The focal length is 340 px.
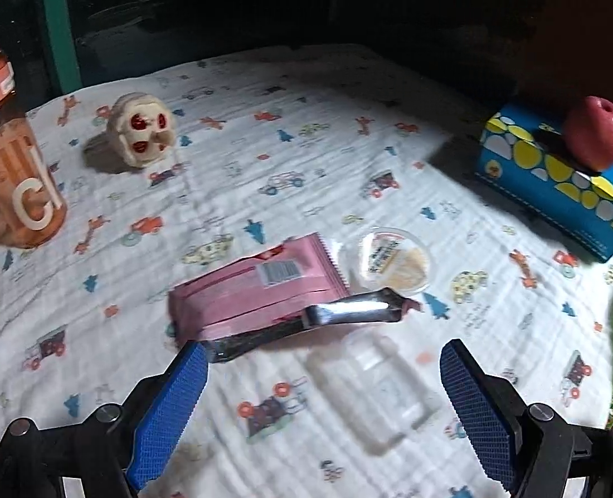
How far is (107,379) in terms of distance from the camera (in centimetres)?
21.5

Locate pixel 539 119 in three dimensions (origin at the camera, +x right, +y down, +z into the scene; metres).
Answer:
(0.312, -0.177, 0.360)

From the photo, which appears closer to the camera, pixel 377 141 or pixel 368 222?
pixel 368 222

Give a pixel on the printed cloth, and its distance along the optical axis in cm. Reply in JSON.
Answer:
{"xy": [322, 124], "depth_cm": 45.5}

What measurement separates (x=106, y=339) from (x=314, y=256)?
0.596 ft

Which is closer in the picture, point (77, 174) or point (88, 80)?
point (77, 174)

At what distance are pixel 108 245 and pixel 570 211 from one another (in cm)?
50.2

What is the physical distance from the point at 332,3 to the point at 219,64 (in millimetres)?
329

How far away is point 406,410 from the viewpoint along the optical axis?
0.707ft

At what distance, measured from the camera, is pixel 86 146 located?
0.41m

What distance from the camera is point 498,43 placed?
48.9 centimetres

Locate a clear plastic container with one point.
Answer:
[377,389]

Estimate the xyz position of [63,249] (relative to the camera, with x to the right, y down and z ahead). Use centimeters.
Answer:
(-25.2, -0.1, 29.1)

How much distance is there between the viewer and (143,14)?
0.42m

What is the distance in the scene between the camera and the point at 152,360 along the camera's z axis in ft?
0.75

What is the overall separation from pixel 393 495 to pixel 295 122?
0.44m

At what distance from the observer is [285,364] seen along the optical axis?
23.7 cm

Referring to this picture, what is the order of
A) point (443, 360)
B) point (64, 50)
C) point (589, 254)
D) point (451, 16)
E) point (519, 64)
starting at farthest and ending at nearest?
point (451, 16) → point (519, 64) → point (64, 50) → point (589, 254) → point (443, 360)

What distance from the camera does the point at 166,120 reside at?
358mm

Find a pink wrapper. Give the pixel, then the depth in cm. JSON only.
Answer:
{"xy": [261, 289], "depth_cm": 23.6}

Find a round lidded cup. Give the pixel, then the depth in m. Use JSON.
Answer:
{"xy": [394, 260], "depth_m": 0.266}
